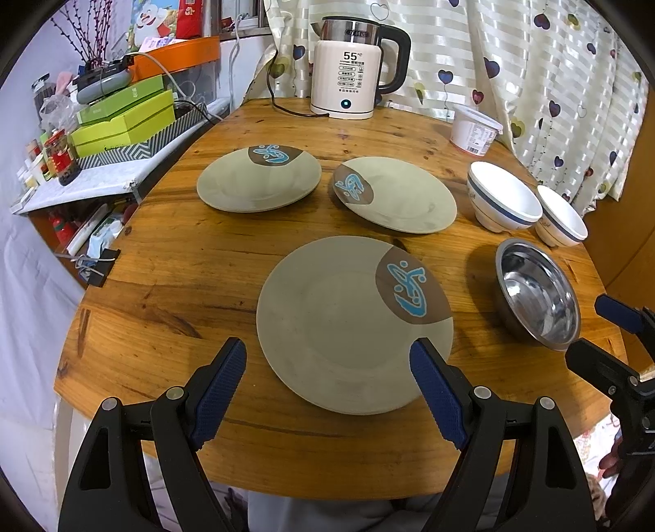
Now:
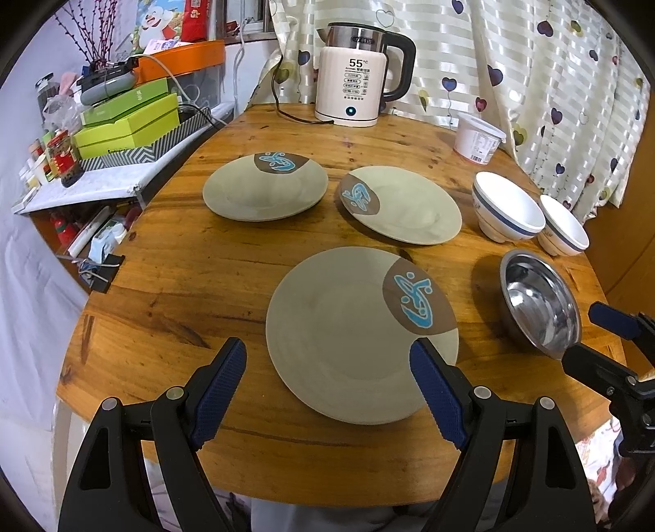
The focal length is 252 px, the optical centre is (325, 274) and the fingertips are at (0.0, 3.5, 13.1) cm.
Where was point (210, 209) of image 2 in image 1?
[204, 201]
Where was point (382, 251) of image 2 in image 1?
[374, 240]
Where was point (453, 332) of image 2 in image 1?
[448, 321]
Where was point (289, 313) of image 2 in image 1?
[280, 302]
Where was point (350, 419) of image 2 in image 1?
[342, 410]
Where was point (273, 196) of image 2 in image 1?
[266, 187]
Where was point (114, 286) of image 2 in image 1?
[110, 280]
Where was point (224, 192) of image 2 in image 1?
[219, 185]
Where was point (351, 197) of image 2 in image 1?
[345, 187]
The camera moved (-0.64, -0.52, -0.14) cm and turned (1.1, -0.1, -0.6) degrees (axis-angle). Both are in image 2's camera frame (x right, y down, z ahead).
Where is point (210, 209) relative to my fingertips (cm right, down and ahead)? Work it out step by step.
In image 1: (204, 201)
Lens distortion: too large to triangulate
Depth by eye: about 23.9 cm
Right of the camera: about -12.1 cm
Down from the camera: about -6.9 cm
From the fingertips = (right, down, depth) - fingertips = (-12.1, -6.9, 23.9) - (0.0, 3.5, 13.1) = (-12.1, -10.4, 10.8) cm
Between the fingers? no
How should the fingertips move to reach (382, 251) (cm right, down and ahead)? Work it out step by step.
In image 1: (374, 240)
Lens distortion: small
Without the rotation = (374, 240) rotated by (-1.1, 0.1, 0.6) degrees = (375, 245)
Disparity in x = 375 - 382 = -7 px, too small to triangulate
Depth by eye: about 22.7 cm
Right of the camera = (x - centre x) * depth / focal length = (382 - 325) * 22.7 / 252 = 5.1 cm
Down from the camera = (y - centre y) * depth / focal length = (251 - 274) * 22.7 / 252 = -2.1 cm
From the fingertips = (right, down, depth) - fingertips = (5.1, -2.1, 22.7) - (0.0, 3.5, 13.1) = (5.1, -5.6, 9.6) cm
Between the fingers? no
